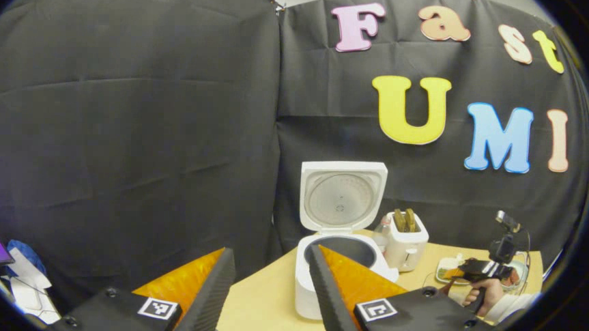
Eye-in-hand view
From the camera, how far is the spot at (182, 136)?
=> The spot at (182, 136) lies at roughly 76.6 cm from the camera.
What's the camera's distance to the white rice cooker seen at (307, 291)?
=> The white rice cooker seen at (307, 291) lies at roughly 41.8 cm from the camera.
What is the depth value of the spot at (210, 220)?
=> The spot at (210, 220) is at a depth of 92.0 cm.
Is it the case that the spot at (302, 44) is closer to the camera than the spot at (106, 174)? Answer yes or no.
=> no
